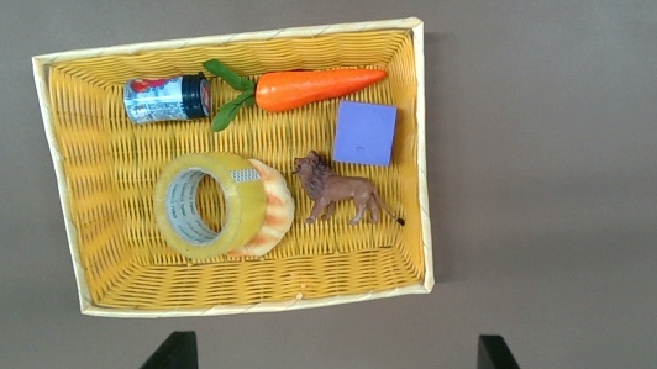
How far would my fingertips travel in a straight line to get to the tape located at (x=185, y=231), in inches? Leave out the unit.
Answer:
15.8
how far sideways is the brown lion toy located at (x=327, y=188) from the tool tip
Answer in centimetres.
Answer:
3.6 to the left
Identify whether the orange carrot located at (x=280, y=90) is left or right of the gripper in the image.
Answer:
left
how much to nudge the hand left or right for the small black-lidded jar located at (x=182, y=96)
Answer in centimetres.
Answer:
18.5 to the left
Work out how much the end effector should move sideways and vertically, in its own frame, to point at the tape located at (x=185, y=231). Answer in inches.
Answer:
7.4 to the left; 1.8 down
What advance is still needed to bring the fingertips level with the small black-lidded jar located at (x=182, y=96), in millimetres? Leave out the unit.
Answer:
346
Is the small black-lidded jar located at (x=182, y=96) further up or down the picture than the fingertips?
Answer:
up
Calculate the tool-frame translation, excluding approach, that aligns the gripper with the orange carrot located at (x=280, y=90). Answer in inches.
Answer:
3.3 to the left; 4.2 up
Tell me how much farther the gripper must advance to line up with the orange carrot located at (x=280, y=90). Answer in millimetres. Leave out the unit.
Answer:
361
